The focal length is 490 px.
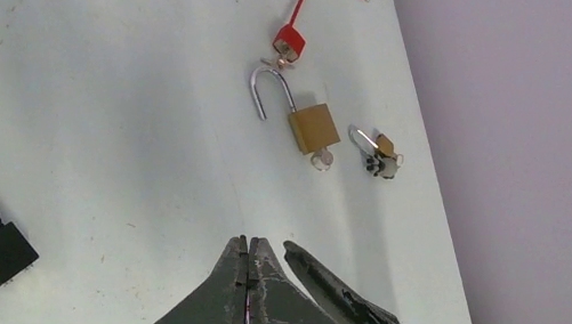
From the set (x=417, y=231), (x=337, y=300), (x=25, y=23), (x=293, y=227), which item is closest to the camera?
(x=337, y=300)

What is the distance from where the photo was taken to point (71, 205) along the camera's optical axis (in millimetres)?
358

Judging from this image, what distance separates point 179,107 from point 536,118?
0.551 meters

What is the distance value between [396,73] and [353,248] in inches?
12.74

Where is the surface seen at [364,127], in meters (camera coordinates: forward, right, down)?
(0.682, 0.106, -0.046)

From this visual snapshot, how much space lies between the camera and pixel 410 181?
0.734 m

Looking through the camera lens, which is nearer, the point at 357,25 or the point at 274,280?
the point at 274,280

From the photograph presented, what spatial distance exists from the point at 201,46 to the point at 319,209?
8.72 inches

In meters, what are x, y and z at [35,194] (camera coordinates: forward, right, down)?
(0.341, -0.180, 0.023)

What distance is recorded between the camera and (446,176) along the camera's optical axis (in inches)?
32.98

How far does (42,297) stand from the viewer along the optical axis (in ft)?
1.066

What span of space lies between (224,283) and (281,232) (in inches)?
16.24

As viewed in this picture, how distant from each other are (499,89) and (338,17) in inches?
11.13

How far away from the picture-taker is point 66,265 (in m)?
0.343

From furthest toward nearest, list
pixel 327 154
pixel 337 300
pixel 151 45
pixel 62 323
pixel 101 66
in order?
pixel 327 154, pixel 151 45, pixel 101 66, pixel 62 323, pixel 337 300

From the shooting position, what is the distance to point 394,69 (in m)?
0.790

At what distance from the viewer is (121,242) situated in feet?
1.246

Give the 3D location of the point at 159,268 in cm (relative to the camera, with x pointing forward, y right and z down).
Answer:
(39.7, -10.5, 8.9)

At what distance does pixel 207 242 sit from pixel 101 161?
119mm

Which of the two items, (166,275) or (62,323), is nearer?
(62,323)

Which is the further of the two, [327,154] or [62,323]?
[327,154]

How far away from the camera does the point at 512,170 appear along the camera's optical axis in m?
0.771

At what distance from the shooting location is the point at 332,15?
2.290ft
